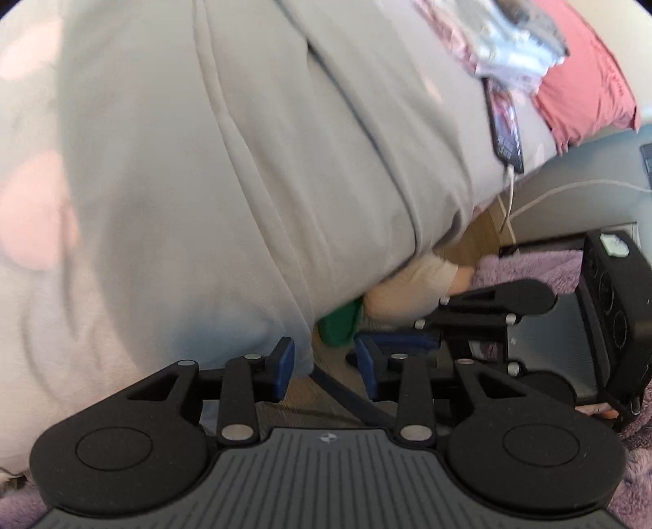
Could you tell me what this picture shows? It shows black grippers with blue tips beside a bed covered in grey fabric, with folded clothes and a pink pillow at the far end.
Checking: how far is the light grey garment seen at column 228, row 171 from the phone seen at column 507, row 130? 15.1 in.
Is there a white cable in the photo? Yes, a white cable runs along the right side near the bed.
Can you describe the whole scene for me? A bed with smooth grey fabric and a pale cover with pink spots fills much of the view, with folded clothes and a pink pillow near the top right. Black gripper parts with blue tips are in the foreground, and another similar device is on the right. Fuzzy purple fabric and part of someone's foot can be seen beside the bed.
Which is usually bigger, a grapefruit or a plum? A grapefruit is usually bigger than a plum.
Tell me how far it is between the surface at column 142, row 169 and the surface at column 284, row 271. 4.0 in.
